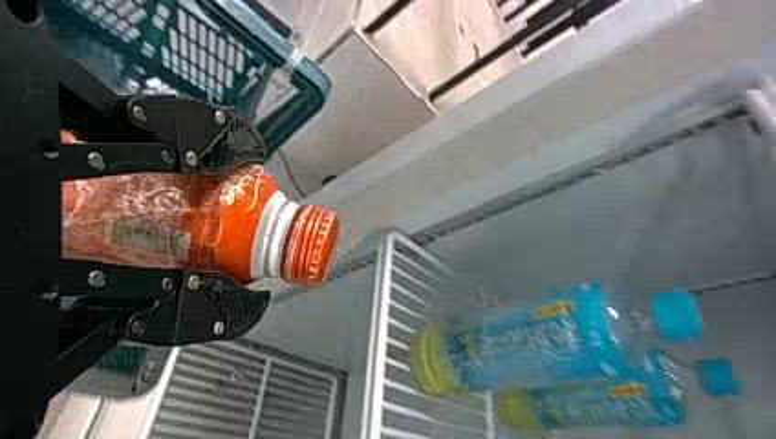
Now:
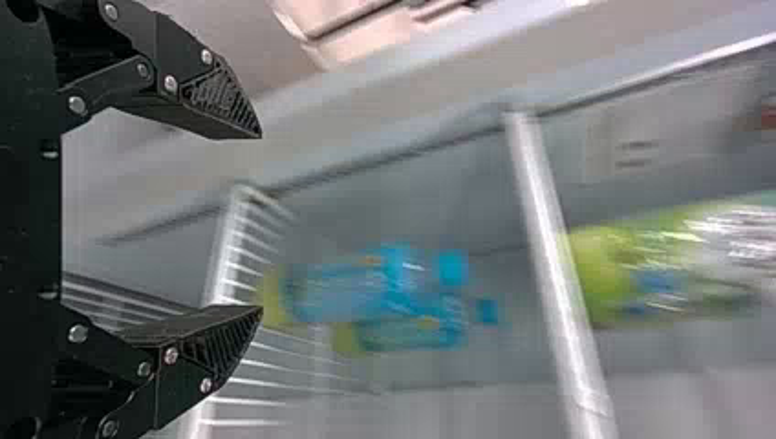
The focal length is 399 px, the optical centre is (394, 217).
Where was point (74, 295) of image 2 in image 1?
[238, 356]
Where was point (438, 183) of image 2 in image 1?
[621, 208]
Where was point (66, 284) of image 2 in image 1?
[232, 345]
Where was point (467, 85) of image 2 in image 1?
[670, 66]
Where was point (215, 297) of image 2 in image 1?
[368, 352]
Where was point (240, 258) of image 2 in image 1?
[391, 311]
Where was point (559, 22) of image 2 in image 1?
out of view
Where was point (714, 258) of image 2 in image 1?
out of view
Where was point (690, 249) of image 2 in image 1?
out of view
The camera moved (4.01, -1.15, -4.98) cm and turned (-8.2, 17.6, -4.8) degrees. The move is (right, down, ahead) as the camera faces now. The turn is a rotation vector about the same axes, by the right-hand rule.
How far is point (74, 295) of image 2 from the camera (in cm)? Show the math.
Same point in image 1: (238, 356)
Lens distortion: small
With the camera's turn undone = (238, 356) rotated by (8.2, -17.6, 4.8) degrees = (71, 294)
Shift in x = 71 − 74 = -3 px, too small to triangulate
Depth ≈ 64.7 cm
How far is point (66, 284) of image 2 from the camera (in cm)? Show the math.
Same point in image 1: (232, 345)
Lens distortion: small
With the camera's turn undone = (232, 345) rotated by (8.2, -17.6, 4.8) degrees = (63, 282)
Shift in x = 63 − 66 = -3 px, too small to triangulate
Depth ≈ 63.9 cm
